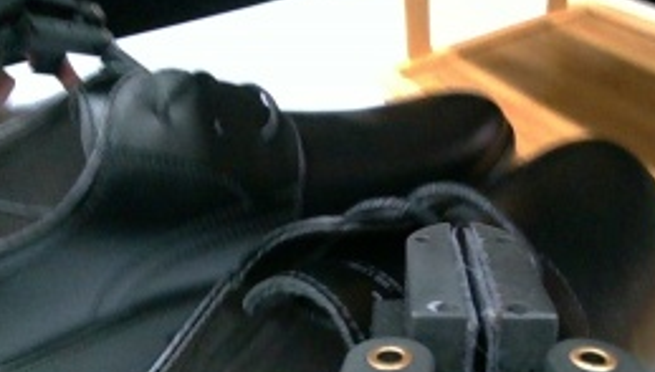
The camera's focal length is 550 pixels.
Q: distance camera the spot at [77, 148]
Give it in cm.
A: Roughly 21.9 centimeters
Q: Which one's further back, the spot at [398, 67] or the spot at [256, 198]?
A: The spot at [398, 67]
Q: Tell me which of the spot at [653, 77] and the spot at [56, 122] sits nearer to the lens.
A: The spot at [56, 122]
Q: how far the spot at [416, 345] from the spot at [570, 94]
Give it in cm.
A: Roughly 32.8 centimeters
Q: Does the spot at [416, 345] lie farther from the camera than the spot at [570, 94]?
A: No
